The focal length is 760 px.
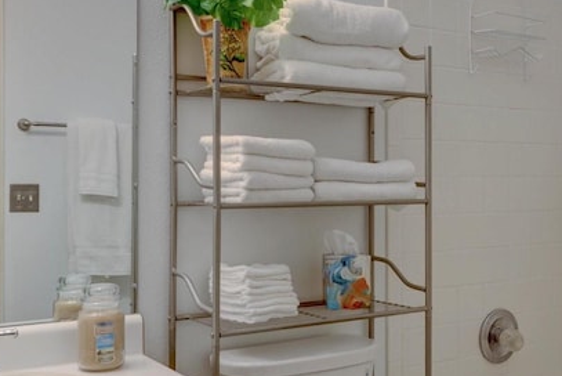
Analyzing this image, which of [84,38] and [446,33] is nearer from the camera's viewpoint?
[84,38]

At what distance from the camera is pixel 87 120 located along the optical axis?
1681 mm

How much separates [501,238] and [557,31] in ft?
2.41

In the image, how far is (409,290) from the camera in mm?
2154

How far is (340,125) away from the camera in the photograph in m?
2.04

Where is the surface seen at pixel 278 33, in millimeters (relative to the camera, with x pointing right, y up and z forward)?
(-6, 348, 1709)

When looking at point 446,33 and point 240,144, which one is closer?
point 240,144

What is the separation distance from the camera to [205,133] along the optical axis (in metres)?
1.83

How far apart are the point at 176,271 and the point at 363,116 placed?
0.69m

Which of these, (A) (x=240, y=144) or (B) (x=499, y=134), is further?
(B) (x=499, y=134)

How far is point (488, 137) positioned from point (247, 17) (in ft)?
3.32

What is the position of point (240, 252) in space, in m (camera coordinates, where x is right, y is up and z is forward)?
(-0.10, -0.16, 1.89)

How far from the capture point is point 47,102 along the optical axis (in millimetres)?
1642

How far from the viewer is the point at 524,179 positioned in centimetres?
241

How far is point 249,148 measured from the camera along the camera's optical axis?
1623 mm

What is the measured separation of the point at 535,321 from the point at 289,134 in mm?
1104

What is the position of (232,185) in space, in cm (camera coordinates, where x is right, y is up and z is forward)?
(-10, 0, 165)

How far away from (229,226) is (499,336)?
97cm

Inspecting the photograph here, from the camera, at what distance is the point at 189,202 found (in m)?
1.78

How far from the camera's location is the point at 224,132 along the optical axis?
73.3 inches

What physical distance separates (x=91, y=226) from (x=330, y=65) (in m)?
0.65
